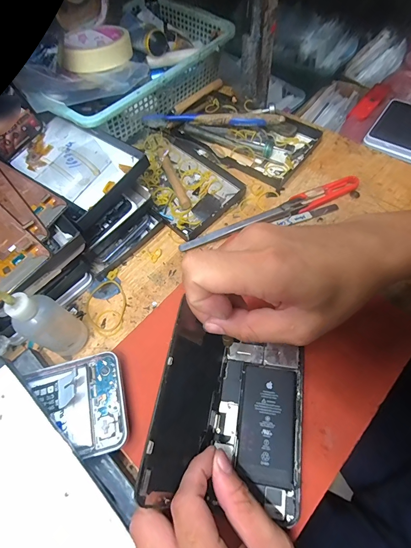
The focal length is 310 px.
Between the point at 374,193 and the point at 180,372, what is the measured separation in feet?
1.003

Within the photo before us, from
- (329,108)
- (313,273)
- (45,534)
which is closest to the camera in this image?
(313,273)

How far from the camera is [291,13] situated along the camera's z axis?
0.668m

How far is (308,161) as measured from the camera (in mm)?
395

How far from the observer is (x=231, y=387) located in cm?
26.5

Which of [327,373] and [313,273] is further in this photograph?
[327,373]

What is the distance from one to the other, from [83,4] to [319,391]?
55.8cm

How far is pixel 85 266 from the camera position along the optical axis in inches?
12.47

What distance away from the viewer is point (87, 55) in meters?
0.373

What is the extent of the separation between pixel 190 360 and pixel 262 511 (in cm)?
10.7

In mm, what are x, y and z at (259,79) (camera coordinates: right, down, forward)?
(70, -253, 402)

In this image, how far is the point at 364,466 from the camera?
40.6cm

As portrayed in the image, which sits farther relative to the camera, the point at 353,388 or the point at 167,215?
the point at 167,215

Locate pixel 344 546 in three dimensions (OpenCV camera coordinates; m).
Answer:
(0.132, 0.258, 0.293)

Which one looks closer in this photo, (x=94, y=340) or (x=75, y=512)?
(x=75, y=512)

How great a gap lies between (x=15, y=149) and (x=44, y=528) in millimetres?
380

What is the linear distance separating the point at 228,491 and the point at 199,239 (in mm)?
231

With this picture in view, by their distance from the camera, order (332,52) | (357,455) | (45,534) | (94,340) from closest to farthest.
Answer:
(45,534)
(94,340)
(357,455)
(332,52)

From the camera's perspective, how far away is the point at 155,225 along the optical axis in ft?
1.181

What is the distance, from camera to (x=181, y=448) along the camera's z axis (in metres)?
0.219

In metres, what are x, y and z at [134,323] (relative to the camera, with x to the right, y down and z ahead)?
(-0.071, 0.049, 0.311)

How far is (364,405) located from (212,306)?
6.67 inches

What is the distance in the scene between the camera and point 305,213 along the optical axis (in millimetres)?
353
